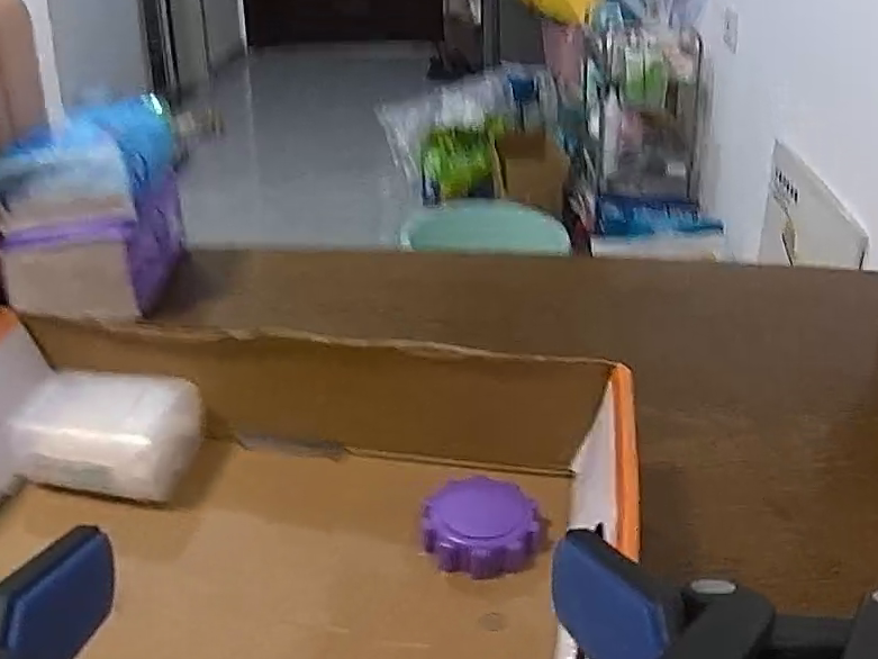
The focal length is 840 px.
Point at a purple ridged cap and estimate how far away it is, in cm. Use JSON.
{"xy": [479, 524], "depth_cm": 36.6}
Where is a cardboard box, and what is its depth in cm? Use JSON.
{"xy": [286, 621], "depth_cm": 34.7}
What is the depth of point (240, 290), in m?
0.611
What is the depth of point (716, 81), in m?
1.739
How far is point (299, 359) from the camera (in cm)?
42.6
